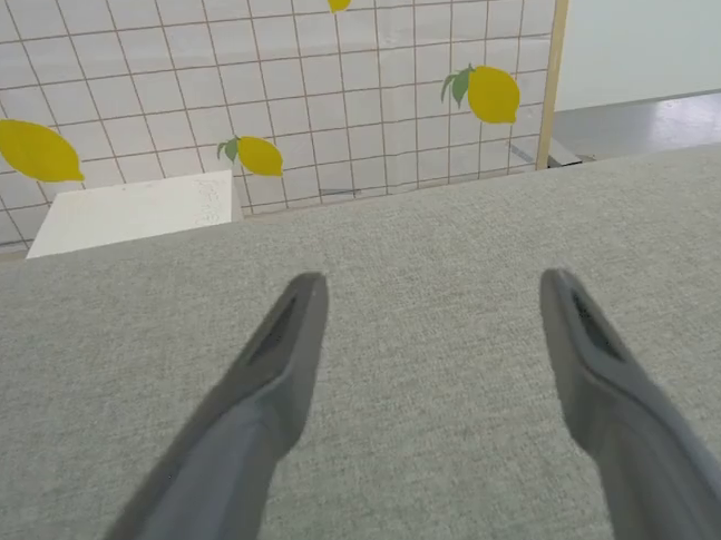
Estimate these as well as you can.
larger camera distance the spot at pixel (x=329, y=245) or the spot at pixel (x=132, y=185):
the spot at pixel (x=132, y=185)
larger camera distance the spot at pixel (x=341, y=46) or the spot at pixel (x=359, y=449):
the spot at pixel (x=341, y=46)
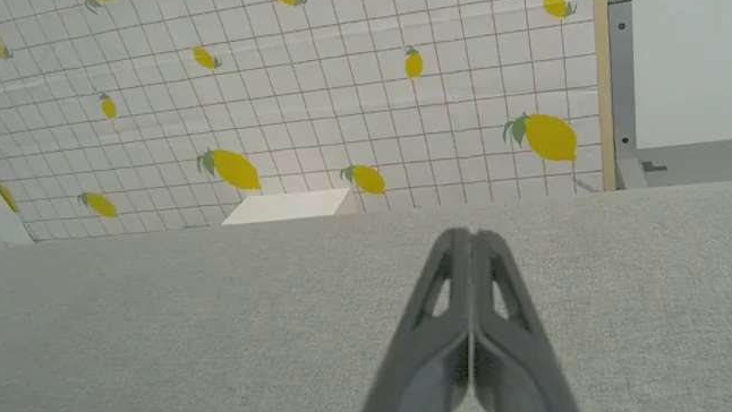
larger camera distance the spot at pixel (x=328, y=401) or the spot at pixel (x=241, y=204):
the spot at pixel (x=241, y=204)
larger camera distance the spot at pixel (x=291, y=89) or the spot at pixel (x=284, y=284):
the spot at pixel (x=291, y=89)
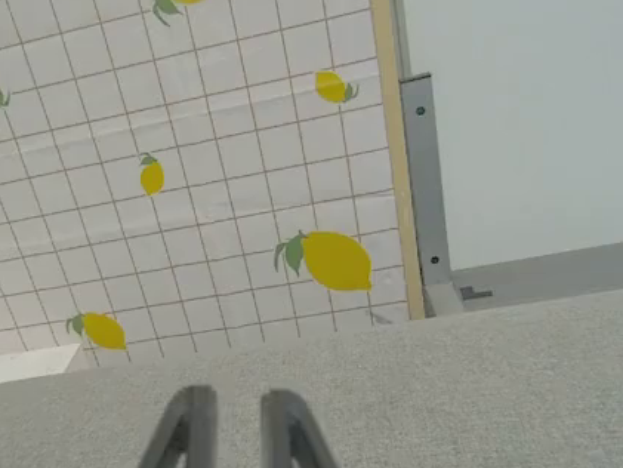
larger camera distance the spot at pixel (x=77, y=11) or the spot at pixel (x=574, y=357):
the spot at pixel (x=77, y=11)
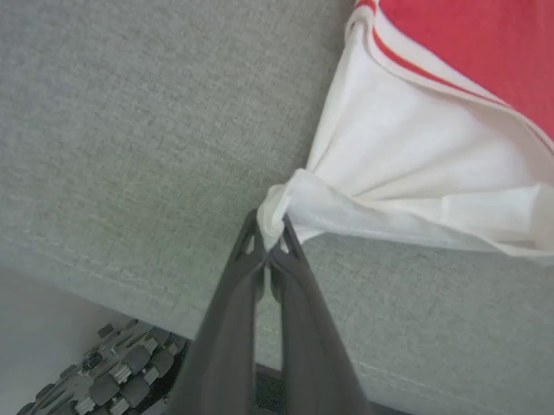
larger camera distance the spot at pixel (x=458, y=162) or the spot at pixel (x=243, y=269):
the spot at pixel (x=458, y=162)
